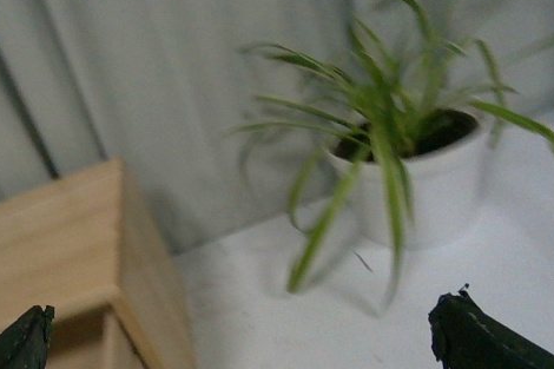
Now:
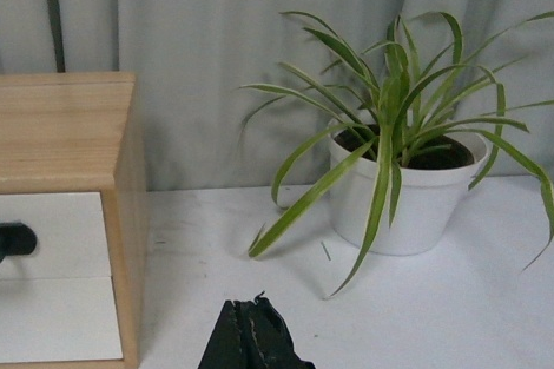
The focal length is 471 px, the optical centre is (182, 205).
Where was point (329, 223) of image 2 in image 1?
[358, 230]
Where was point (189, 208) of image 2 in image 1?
[218, 259]
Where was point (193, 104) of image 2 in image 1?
[187, 162]
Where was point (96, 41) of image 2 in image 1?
[76, 140]
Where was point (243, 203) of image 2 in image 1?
[268, 237]
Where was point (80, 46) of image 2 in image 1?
[64, 149]
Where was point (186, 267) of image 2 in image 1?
[231, 323]
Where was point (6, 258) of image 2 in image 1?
out of view
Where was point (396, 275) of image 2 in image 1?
[443, 265]
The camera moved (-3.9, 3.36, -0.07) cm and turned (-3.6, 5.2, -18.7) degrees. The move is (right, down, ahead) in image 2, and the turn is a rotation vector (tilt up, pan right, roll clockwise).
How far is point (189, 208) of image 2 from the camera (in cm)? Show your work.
Match in image 1: (218, 259)
Lens distortion: small
With the camera's turn undone = (218, 259) rotated by (3.6, -5.2, 18.7) degrees = (162, 231)
Parallax in x = 162 - 189 = -27 px
Pixels from centre = 162 - 182 = -20 px
Depth = (focal length · move right - pixels from centre · move ahead) / parallax = (471 · (-3.9) - (-20) · (-0.07)) / (-27) = (-1836.9 - 1.4) / (-27) = -1838.3 / (-27) = 68.1 cm
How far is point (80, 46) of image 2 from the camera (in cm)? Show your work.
Match in image 1: (64, 149)
Lens distortion: small
With the camera's turn undone = (64, 149) rotated by (3.6, -5.2, 18.7) degrees = (47, 74)
Parallax in x = 47 - 80 = -33 px
Pixels from centre = 47 - 182 = -135 px
Depth = (focal length · move right - pixels from centre · move ahead) / parallax = (471 · (-3.9) - (-135) · (-0.07)) / (-33) = (-1836.9 - 9.45) / (-33) = -1846.35 / (-33) = 55.9 cm
